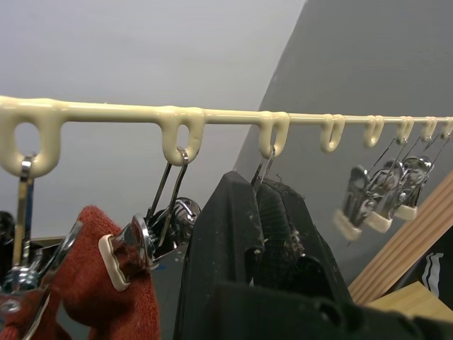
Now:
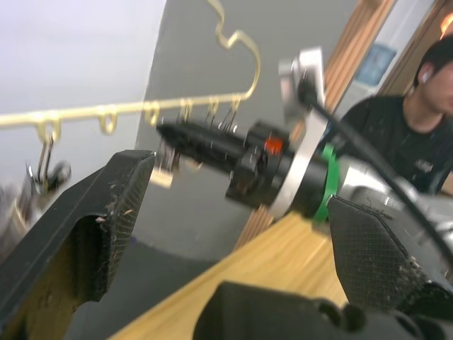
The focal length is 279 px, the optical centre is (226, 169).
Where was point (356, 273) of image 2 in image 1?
on the gripper
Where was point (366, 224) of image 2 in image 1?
on the gripper
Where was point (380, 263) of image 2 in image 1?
on the gripper
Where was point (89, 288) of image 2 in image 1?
on the gripper
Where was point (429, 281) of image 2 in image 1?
on the gripper
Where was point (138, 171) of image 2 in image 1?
on the gripper
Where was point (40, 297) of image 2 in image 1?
on the gripper
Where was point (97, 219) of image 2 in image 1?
on the gripper
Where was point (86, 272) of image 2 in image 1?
on the gripper
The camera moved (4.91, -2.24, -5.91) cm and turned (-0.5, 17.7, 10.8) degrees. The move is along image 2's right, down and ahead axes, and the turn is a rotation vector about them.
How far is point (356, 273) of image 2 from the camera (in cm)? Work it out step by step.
In image 1: it moves with the camera, so can't triangulate
Depth by eye ≈ 8.4 cm
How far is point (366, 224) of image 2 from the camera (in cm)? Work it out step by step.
In image 1: it moves with the camera, so can't triangulate
Depth by eye ≈ 8.3 cm
